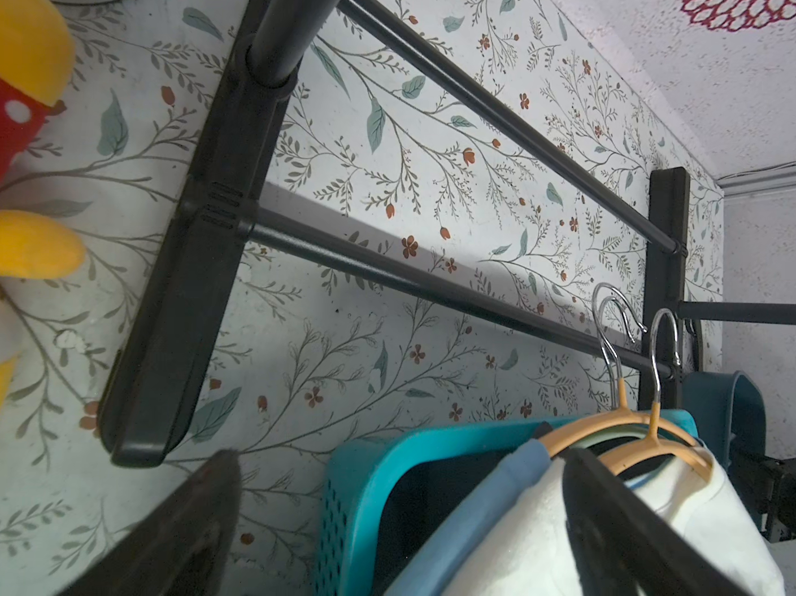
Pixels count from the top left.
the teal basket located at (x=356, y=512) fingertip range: 0.068 m.
